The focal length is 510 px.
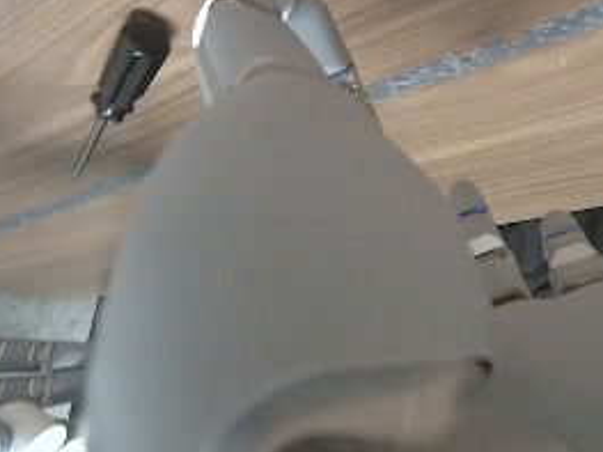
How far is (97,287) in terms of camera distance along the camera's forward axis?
33.94 inches

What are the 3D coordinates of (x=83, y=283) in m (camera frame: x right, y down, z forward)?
(-0.302, 0.072, 0.836)

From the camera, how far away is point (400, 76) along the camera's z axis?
11.22 inches

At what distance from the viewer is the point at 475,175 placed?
1.291 ft

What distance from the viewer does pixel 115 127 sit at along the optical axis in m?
0.378

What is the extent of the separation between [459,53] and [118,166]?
0.287 meters

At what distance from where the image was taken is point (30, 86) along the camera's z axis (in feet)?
1.117

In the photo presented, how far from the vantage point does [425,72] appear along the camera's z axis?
278 millimetres

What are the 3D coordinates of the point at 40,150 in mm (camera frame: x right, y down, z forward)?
(-185, -54, 423)

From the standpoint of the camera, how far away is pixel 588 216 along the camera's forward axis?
450 mm

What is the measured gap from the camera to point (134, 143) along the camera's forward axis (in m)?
0.399

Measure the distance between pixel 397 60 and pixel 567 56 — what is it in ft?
0.307

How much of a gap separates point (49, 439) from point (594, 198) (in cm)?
41.4

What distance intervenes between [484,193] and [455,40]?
205mm

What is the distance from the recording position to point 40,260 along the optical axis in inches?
28.48

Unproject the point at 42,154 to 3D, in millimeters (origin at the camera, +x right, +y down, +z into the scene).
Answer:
(-187, -52, 430)
